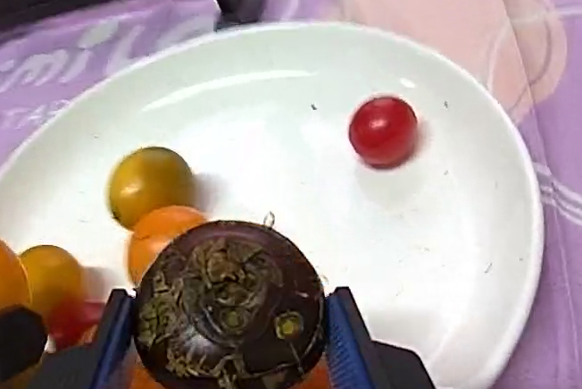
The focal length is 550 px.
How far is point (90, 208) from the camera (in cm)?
27.5
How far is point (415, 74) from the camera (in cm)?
24.4
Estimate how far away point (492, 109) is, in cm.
20.1
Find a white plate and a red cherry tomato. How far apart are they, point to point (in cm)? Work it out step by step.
White plate: at (437, 241), depth ≈ 20.0 cm
Red cherry tomato: at (383, 127), depth ≈ 22.2 cm
Difference across the image ≈ 4.8 cm
Depth difference = 22.2 - 20.0 = 2.2 cm
Distance = √(difference across the image² + depth difference²) = √(4.8² + 2.2²) = 5.3 cm
